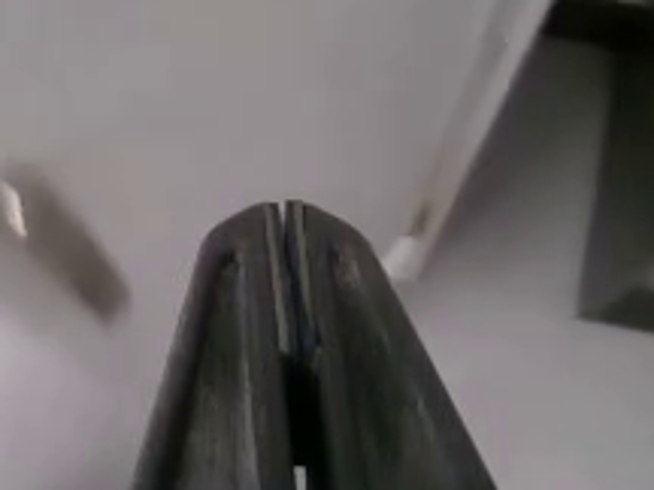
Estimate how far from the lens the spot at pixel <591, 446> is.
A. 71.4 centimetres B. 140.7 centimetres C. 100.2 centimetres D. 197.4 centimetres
C.
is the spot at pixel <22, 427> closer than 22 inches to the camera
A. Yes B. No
B.
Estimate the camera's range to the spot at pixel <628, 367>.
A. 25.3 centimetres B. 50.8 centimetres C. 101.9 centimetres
C.
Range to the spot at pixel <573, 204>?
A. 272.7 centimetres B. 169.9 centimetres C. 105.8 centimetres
C.
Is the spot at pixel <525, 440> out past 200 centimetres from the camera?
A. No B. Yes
A.
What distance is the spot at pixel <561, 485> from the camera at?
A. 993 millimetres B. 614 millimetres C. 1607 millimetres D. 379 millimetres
A.
